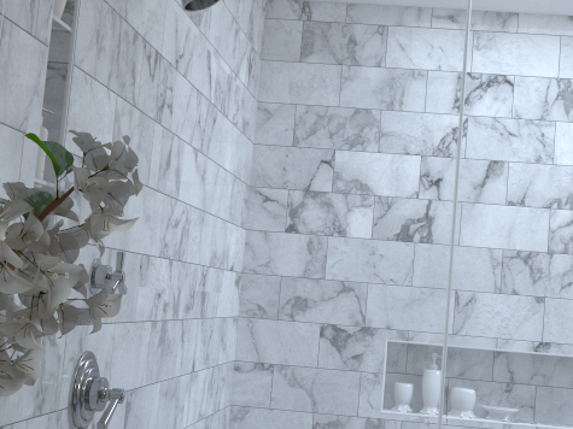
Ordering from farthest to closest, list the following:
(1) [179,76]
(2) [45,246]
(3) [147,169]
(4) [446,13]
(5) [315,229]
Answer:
1. (4) [446,13]
2. (5) [315,229]
3. (1) [179,76]
4. (3) [147,169]
5. (2) [45,246]

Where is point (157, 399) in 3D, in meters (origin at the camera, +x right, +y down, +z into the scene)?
(-0.60, 0.87, 5.07)

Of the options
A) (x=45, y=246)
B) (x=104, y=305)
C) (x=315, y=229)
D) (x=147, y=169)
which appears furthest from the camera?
(x=315, y=229)

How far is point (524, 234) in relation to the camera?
19.6ft

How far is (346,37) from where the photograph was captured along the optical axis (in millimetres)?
6810

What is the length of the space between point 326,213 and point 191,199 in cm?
95

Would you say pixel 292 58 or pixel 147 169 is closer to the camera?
pixel 147 169

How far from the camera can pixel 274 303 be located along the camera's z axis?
20.1 feet

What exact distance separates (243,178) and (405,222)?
39.8 inches

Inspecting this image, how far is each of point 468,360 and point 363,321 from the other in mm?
615

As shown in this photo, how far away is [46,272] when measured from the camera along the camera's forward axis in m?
1.11

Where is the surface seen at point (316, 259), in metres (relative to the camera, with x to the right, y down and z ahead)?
(0.18, 0.26, 6.20)

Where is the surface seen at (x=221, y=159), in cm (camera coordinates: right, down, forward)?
(-37, -31, 613)

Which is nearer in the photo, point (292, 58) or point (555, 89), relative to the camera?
point (555, 89)

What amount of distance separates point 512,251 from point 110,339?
234 centimetres

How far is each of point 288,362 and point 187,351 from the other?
0.73 m

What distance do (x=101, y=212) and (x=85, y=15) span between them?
4.51 metres

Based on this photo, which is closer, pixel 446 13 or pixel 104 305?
pixel 104 305

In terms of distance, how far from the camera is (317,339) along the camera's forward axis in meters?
5.96

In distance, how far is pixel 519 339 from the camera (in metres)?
5.68

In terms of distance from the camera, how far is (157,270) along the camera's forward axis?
5.31m

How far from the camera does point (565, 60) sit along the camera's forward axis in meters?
6.44

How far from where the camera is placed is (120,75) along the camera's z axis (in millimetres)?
5488
